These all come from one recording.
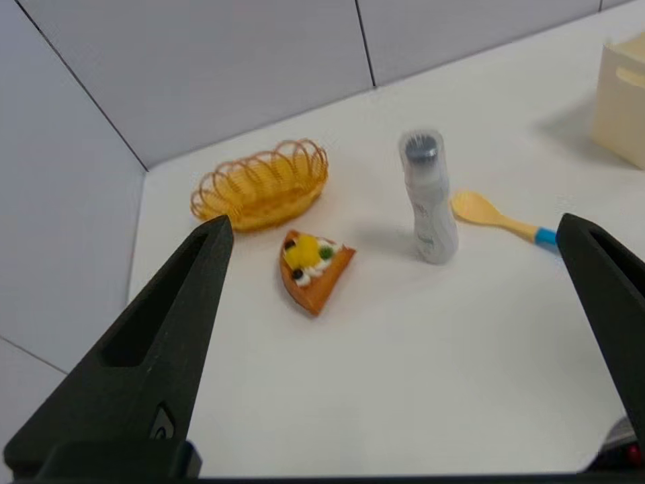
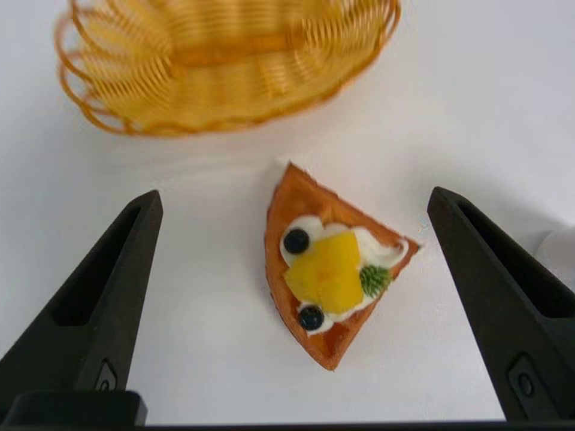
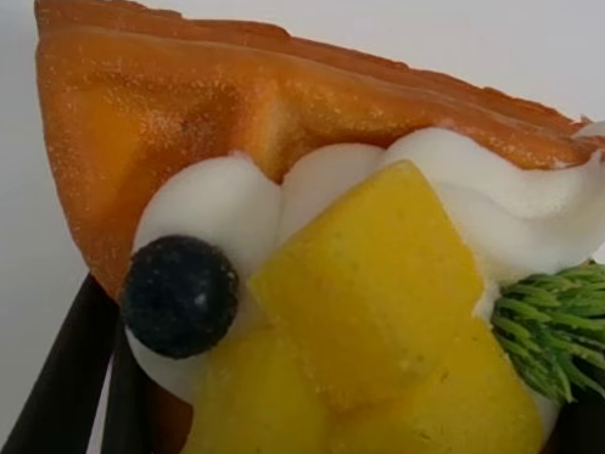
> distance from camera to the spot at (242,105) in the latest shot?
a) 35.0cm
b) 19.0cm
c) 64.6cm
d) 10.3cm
d
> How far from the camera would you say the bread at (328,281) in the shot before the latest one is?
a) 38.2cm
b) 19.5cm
b
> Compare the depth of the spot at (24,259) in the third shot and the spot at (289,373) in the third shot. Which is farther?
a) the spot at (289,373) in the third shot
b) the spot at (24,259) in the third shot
b
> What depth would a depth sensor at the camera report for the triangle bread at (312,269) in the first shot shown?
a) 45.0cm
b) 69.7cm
a
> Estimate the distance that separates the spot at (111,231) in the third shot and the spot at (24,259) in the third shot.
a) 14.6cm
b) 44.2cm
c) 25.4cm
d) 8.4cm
d
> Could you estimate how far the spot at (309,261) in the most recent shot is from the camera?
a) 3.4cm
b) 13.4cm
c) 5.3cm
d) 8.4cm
d
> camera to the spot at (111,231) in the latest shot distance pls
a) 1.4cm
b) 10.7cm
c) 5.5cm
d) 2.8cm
b
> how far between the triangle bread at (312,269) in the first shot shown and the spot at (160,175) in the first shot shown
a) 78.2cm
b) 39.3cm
b
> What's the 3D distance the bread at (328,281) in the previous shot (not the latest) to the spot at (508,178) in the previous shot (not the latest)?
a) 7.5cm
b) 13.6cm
b
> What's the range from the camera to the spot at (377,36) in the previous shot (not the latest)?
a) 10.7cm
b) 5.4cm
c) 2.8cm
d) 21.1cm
d
